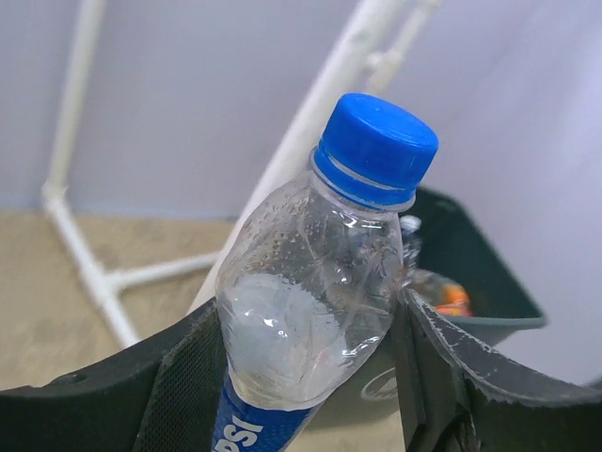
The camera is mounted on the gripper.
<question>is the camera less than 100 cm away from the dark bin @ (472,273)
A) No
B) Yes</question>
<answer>B</answer>
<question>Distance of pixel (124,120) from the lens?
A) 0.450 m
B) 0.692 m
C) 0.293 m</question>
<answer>B</answer>
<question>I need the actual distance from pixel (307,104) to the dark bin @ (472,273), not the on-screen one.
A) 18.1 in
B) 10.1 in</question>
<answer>A</answer>
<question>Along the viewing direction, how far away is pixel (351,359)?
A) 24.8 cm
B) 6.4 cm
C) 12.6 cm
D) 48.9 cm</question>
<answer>C</answer>
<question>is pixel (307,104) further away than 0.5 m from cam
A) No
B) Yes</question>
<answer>A</answer>
